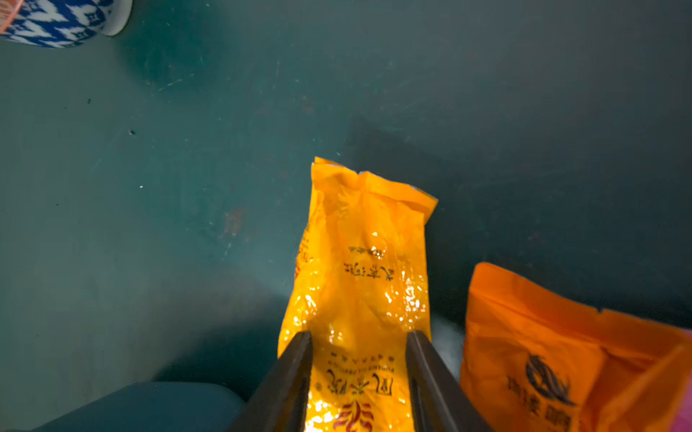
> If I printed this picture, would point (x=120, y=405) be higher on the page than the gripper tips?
No.
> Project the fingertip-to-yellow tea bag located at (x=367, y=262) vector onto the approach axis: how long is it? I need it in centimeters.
1.0 centimeters.
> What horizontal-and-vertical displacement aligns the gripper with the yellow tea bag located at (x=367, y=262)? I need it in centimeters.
Right: 0.7 centimeters, up: 3.3 centimeters.
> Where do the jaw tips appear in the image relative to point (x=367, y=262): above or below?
Below.
